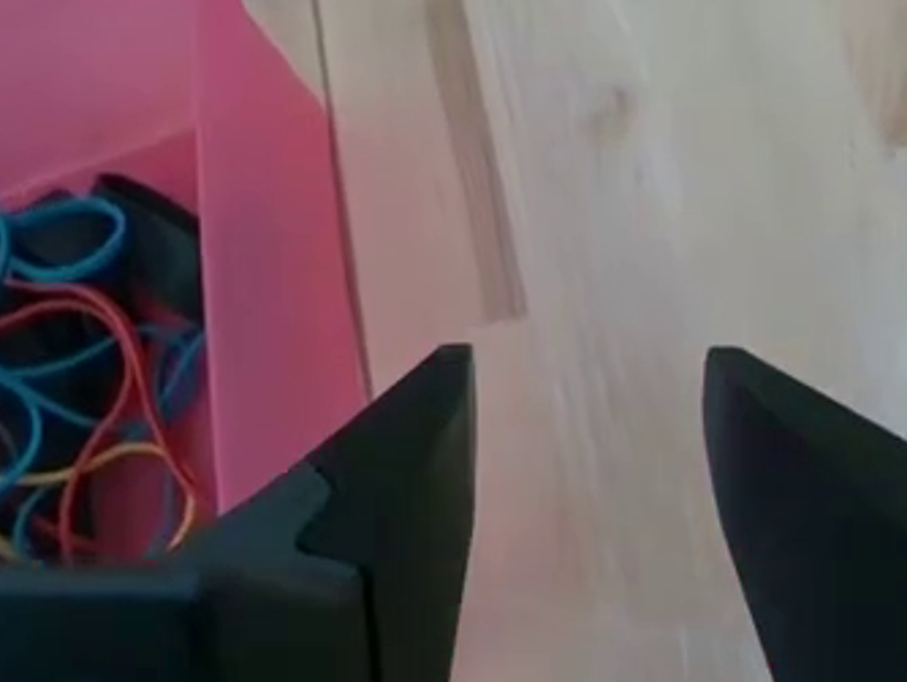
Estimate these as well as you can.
1. What is the full left/right, up/down, forward/back move of the jaws toward the bright pink translucent bin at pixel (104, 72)?
left 0.120 m, up 0.015 m and forward 0.139 m
